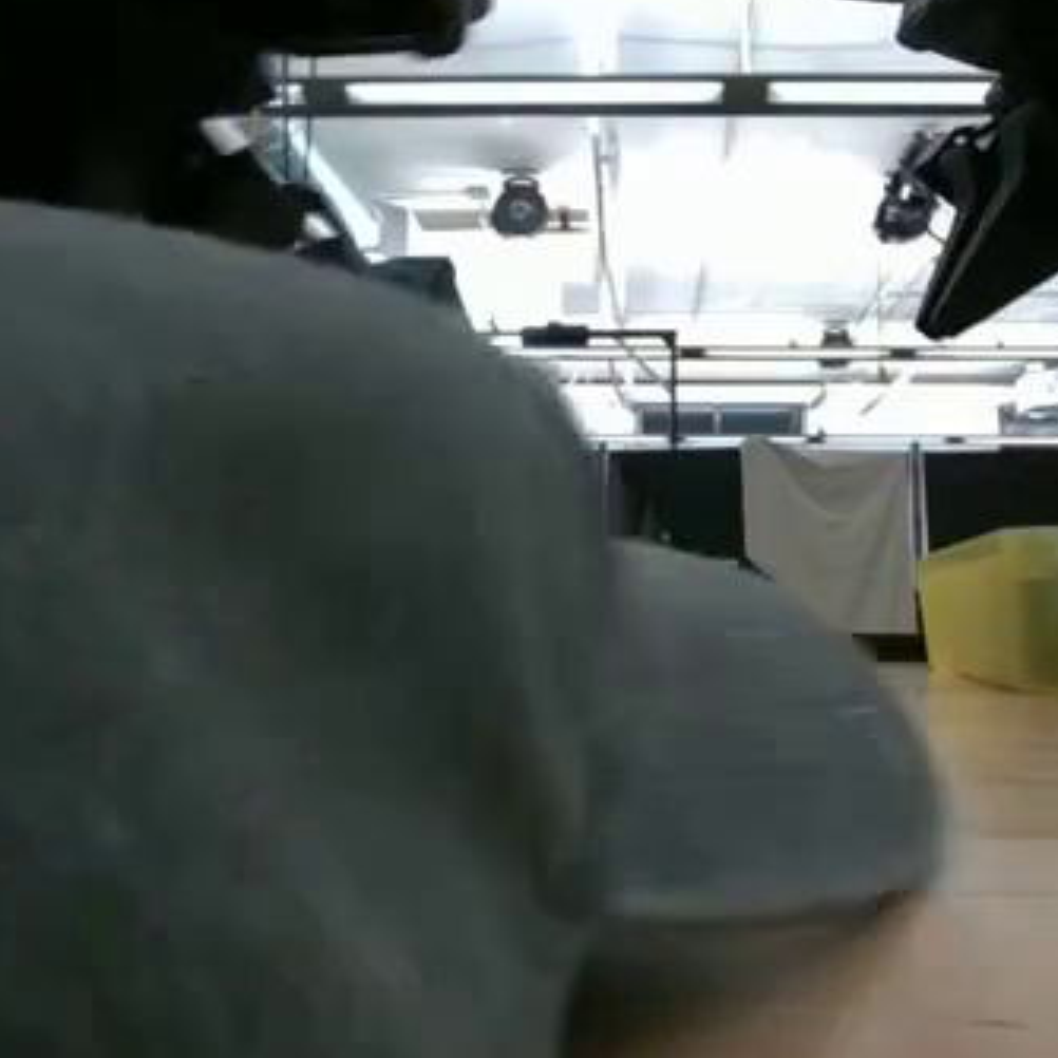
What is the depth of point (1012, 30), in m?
0.366
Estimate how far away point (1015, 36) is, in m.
0.370
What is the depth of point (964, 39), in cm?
38.3
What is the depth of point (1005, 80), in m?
0.399
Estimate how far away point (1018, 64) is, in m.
0.390
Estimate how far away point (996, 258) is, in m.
0.367
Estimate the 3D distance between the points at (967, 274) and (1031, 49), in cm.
8.7
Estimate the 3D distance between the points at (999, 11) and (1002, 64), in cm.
4.4
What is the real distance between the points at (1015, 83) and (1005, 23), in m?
0.032
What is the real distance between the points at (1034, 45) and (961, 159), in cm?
4.6
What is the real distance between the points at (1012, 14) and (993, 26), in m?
0.013
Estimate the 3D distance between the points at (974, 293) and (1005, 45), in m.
0.094
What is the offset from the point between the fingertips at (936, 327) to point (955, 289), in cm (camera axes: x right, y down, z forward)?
0.2, -1.1, -1.5
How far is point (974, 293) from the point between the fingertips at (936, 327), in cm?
2.0
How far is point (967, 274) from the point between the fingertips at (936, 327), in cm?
2.4
